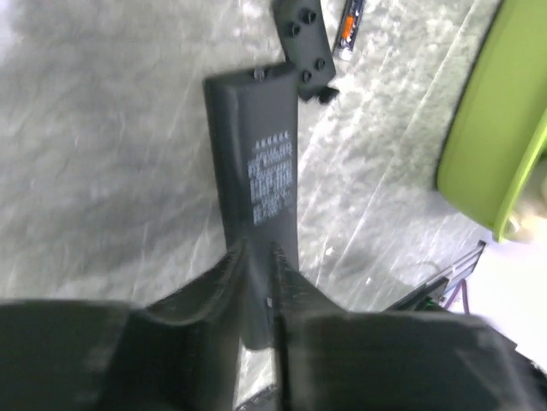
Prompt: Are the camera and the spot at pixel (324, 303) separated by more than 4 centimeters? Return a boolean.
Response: True

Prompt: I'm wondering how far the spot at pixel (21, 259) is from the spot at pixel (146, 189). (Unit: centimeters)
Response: 5.2

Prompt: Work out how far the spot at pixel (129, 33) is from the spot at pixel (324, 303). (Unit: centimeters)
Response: 11.0

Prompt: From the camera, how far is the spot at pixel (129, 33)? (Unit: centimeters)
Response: 11.6

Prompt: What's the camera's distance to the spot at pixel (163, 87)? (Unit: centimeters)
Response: 13.1

